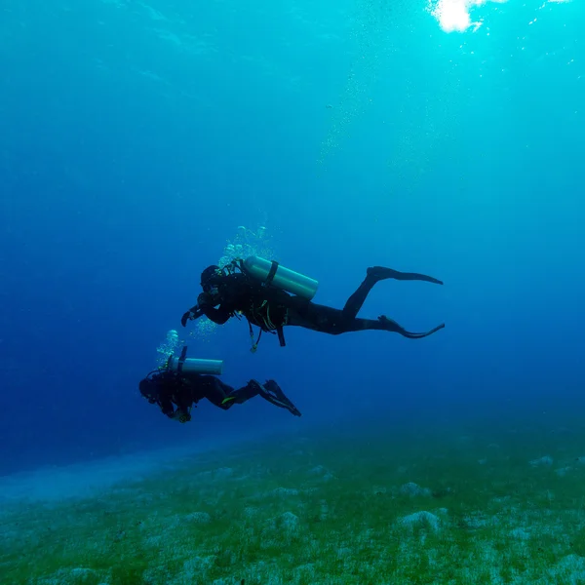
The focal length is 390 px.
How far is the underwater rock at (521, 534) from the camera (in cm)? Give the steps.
Edges: (510, 531), (530, 536)
Real size: about 29.5 cm
Size in the image = sqrt((530 - 510)^2 + (536 - 531)^2) = 21 px
Depth = focal length * real size / size in the image = 390 * 29.5 / 21 = 547.9 cm
